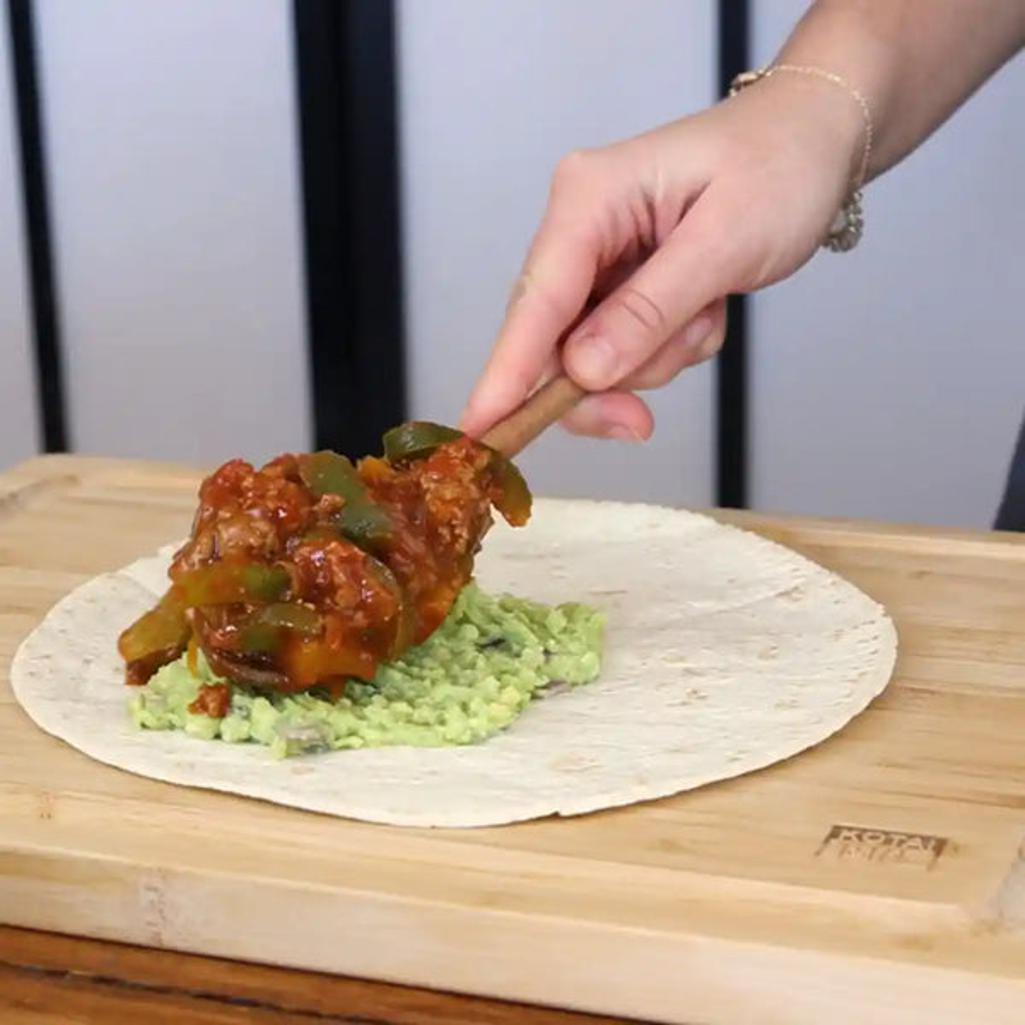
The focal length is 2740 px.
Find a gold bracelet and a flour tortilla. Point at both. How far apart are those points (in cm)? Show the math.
Gold bracelet: pixel (853, 204), depth ~ 87.4 cm
Flour tortilla: pixel (573, 752), depth ~ 70.0 cm
Gap in the image plane ~ 18.5 cm
Depth gap = 87.4 - 70.0 = 17.4 cm
Straight-line distance = sqrt(gap in the image plane**2 + depth gap**2) = sqrt(18.5**2 + 17.4**2) = 25.4 cm
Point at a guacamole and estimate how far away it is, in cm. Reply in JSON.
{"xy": [404, 689], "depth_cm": 73.8}
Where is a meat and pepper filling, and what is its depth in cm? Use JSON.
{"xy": [327, 562], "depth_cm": 71.7}
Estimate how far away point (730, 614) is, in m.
0.808
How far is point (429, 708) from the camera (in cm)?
72.5
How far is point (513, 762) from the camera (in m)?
0.694
